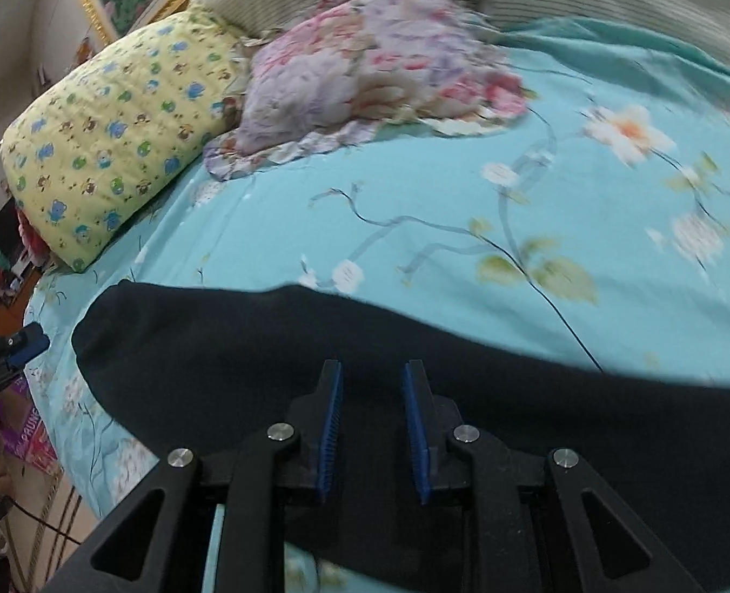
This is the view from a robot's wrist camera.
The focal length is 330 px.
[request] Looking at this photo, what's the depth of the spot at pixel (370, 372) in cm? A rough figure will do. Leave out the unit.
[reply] 17
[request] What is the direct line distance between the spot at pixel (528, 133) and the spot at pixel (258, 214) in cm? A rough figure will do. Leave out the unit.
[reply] 31
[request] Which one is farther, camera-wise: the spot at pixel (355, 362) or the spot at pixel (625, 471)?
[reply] spot at pixel (355, 362)
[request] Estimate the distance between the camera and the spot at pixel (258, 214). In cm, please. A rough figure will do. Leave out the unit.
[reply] 36
